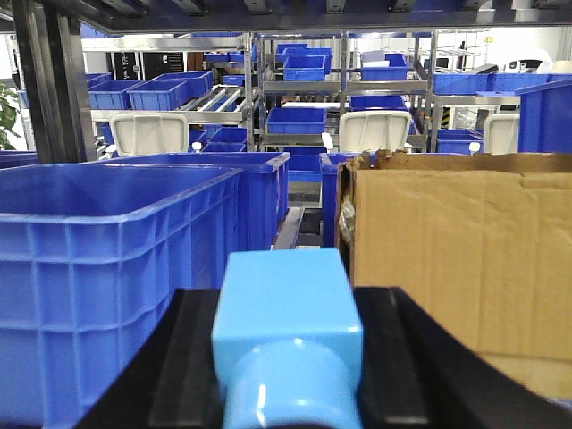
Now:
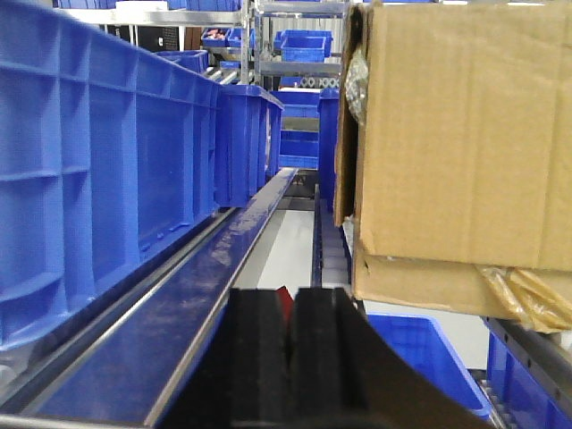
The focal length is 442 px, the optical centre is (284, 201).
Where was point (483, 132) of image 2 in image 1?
[435, 257]
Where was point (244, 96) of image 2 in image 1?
[259, 174]
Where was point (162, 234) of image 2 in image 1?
hidden
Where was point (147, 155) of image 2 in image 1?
[194, 257]
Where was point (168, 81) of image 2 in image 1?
[208, 196]
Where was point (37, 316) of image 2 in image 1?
hidden
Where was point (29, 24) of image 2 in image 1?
[140, 225]
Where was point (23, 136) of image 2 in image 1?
[135, 290]
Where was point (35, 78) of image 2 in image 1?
[142, 253]
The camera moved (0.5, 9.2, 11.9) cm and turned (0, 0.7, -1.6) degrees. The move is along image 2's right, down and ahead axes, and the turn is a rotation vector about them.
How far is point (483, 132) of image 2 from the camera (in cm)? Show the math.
In image 1: (435, 257)
Lens distortion: small
Without the rotation = (435, 257) rotated by (0, -0.7, 1.6) degrees = (427, 261)
Disparity in y = 261 - 132 = 129 px
Pixels from centre = 261 - 201 = 60 px
Depth = (focal length * move down - pixels from centre * move ahead) / disparity = (442 * 9.2 - 60 * 11.9) / 129 = (4066.4 - 714) / 129 = 3352.4 / 129 = 26.0 cm
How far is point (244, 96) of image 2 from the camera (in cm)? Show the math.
In image 1: (259, 174)
Lens distortion: small
Without the rotation = (259, 174) rotated by (0, -0.7, 1.6) degrees = (254, 173)
Disparity in y = 173 - 96 = 77 px
Pixels from centre = 173 - 201 = -28 px
Depth = (focal length * move down - pixels from centre * move ahead) / disparity = (442 * 9.2 - (-28) * 11.9) / 77 = (4066.4 - (-333.2)) / 77 = 4399.6 / 77 = 57.1 cm
